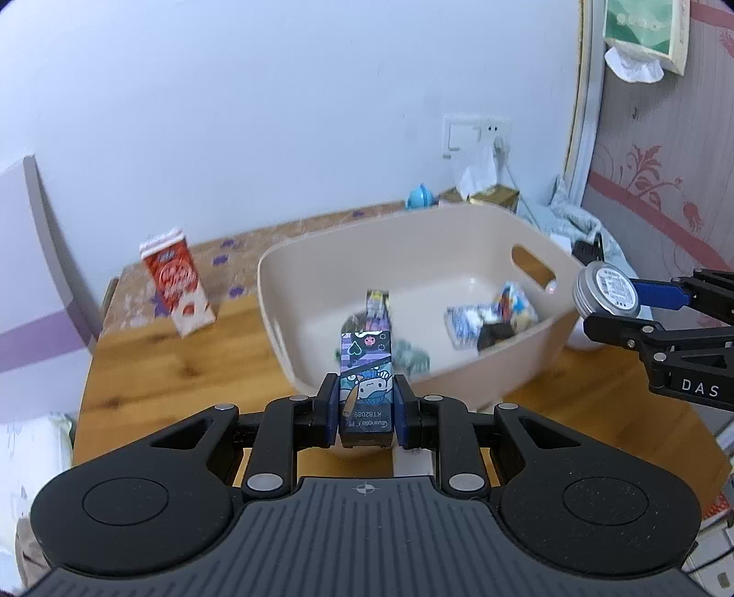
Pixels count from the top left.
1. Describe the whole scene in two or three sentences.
A black gripper holds a narrow box with a cartoon print in front of a beige plastic bin on a wooden table, and a second black gripper at the right holds a round lidded container. The bin has a few small items in it, and a red-and-white carton stands to its left. Behind the table is a plain pale wall with a socket, and a tissue pack hangs at the upper right.
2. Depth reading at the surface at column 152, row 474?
5.5 centimetres
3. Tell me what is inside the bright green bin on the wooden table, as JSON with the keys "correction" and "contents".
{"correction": "The bin on the table is beige, not bright green.", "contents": "a few small items, including a blue-and-white packet and a dark object"}
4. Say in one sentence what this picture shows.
Two black robotic grippers hold a cartoon-printed box and a round lidded container near a beige bin on a wooden table.
